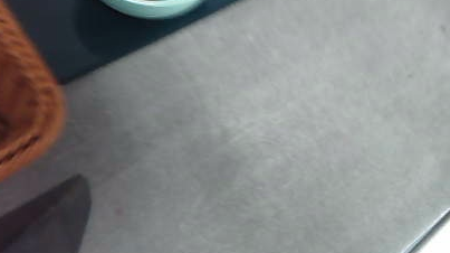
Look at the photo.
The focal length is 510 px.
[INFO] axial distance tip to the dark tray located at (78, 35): 28 cm
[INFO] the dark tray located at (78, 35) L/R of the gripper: left
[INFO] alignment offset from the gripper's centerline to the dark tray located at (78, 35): left: 16 cm, then down: 5 cm
